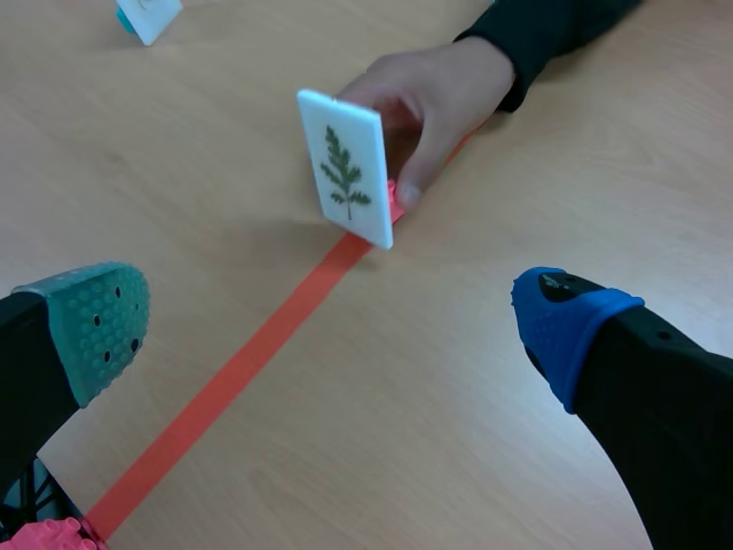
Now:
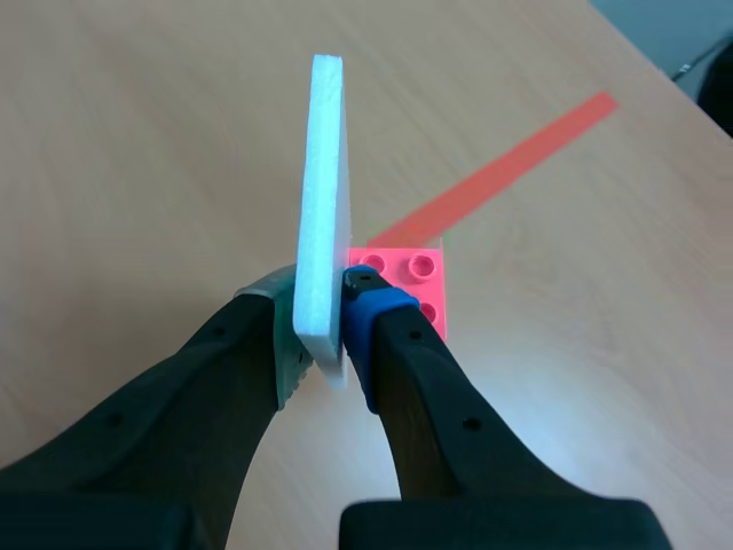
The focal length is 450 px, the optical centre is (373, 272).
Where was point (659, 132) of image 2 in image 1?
out of view
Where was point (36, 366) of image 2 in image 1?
[248, 281]
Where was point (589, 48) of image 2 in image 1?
out of view
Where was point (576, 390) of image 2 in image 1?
[618, 202]
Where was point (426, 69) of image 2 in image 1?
[432, 16]
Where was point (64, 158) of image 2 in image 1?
[221, 169]
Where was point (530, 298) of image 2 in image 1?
[562, 149]
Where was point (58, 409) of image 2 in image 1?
[268, 300]
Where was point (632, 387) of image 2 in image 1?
[673, 187]
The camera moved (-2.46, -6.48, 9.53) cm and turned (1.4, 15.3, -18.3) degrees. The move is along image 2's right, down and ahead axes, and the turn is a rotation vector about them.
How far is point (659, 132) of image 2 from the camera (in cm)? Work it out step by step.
Same point in image 1: out of view, so can't triangulate
Depth ≈ 38.6 cm
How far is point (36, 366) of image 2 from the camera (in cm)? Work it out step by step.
Same point in image 1: (248, 281)
Lens distortion: small
Without the rotation = (248, 281) rotated by (-1.4, -15.3, 18.3) degrees = (109, 228)
Parallax in y = 228 − 366 = -138 px
Pixels from centre = 228 − 272 = -44 px
Depth = (focal length × move down − pixels from centre × move ahead) ÷ parallax = (450 × (-6.48) − (-44) × 9.53) ÷ (-138) = (-2916 − (-419.32)) ÷ (-138) = -2496.68 ÷ (-138) = 18.1 cm
